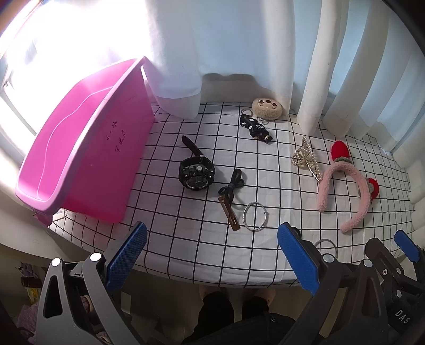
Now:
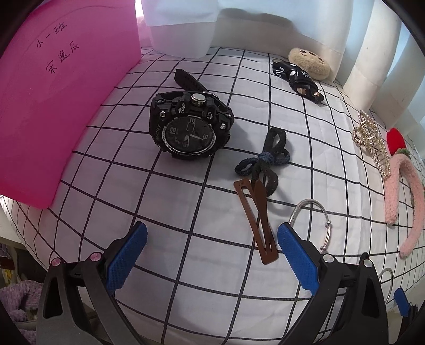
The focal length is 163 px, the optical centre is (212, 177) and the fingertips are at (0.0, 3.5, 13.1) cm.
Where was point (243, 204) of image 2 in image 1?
[222, 206]
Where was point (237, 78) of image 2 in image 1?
[218, 136]
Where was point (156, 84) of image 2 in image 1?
[172, 144]
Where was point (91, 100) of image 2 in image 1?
[135, 157]
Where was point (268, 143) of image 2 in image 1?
[233, 177]
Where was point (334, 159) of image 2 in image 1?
[273, 178]
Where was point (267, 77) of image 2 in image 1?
[236, 130]
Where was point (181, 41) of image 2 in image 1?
[180, 108]
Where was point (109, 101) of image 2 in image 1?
[144, 155]
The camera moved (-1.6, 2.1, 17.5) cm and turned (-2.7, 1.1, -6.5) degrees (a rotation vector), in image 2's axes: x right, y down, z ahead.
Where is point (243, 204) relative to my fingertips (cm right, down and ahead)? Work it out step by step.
Match in image 1: (222, 206)
Lens distortion: too large to triangulate
Estimated depth ≈ 12.1 cm
Right of the camera = (x − centre x) × depth / focal length = (243 − 212) × 12.1 / 163 = 2.3 cm
Down from the camera = (y − centre y) × depth / focal length = (204 − 177) × 12.1 / 163 = 2.0 cm
From the fingertips = (right, down, depth) − fingertips = (2.3, 2.0, 12.1) − (0.0, 3.5, 13.1) = (2.3, -1.5, -1.0) cm
If I closed now, would that point be between the fingertips? maybe
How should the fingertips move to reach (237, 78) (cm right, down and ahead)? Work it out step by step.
Match in image 1: (218, 136)
Lens distortion: too large to triangulate
Estimated depth ≈ 18.6 cm
Right of the camera ≈ 3.3 cm
Down from the camera ≈ -13.0 cm
From the fingertips = (right, down, depth) − fingertips = (3.3, -13.0, 18.6) − (0.0, 3.5, 13.1) = (3.3, -16.5, 5.5) cm
If I closed now, would that point be between the fingertips? no
